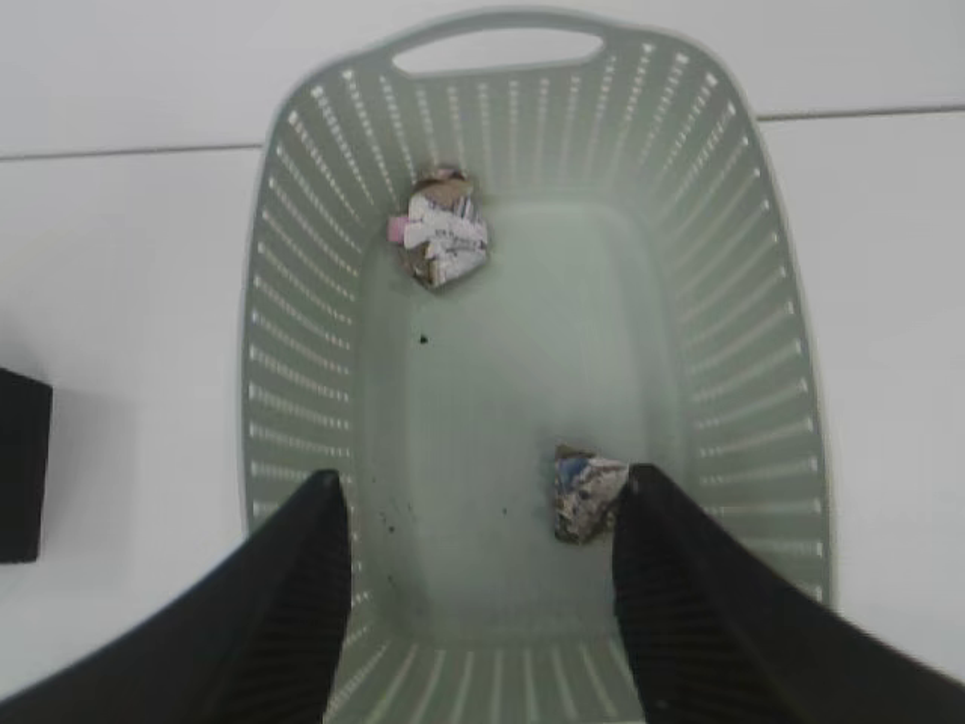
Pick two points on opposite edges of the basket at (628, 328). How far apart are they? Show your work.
Real size: about 16.0 cm
Edges: (243, 383), (808, 352)
Size in pixels = sqrt((808 - 243)^2 + (383 - 352)^2) = 566 px
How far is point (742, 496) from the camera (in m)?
0.246
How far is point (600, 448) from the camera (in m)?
0.286
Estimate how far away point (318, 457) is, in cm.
25.5
